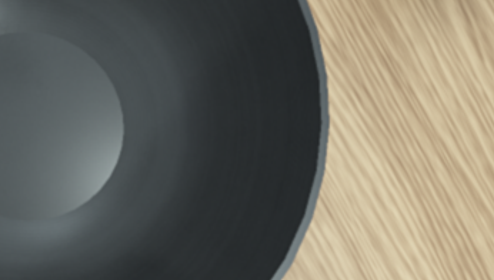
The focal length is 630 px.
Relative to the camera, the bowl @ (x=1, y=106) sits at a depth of 23.4 centimetres.
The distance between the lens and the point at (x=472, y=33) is 33.0 centimetres.
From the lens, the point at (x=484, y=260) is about 32.4 centimetres away.
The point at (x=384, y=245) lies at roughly 30.2 centimetres from the camera.
